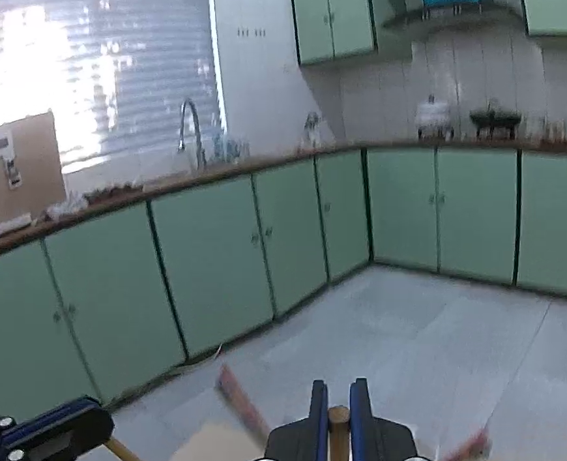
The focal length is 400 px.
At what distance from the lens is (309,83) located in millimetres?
2751

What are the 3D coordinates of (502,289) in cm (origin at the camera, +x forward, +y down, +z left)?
(190.4, 29.6, -117.3)

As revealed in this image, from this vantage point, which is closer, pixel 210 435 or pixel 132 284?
pixel 210 435

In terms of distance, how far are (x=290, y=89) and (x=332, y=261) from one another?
123.9 cm

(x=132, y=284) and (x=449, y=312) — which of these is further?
(x=449, y=312)

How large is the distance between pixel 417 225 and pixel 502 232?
0.521 metres

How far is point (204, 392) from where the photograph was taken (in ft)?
4.815

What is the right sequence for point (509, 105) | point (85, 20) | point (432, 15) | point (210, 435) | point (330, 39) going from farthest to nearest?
point (330, 39), point (509, 105), point (432, 15), point (85, 20), point (210, 435)

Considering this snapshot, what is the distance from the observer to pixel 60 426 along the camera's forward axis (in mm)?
140

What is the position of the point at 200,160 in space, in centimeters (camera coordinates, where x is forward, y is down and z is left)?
(207.1, -37.6, 44.1)

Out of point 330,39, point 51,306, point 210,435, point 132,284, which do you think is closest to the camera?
point 210,435

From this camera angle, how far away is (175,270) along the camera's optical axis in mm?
1568

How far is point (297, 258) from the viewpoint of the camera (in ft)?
6.635

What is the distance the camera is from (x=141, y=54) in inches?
74.76

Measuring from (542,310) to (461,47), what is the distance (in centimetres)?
170.2

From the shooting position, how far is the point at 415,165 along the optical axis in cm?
213.8

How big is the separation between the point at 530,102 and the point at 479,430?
1.940 m

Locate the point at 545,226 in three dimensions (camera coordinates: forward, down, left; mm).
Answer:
(1658, -57, -1269)

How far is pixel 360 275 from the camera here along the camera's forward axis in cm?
242.2

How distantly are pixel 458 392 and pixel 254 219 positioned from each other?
1120 millimetres

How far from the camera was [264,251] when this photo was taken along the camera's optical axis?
1862mm

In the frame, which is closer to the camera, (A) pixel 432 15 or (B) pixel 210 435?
(B) pixel 210 435

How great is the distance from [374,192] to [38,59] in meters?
2.029
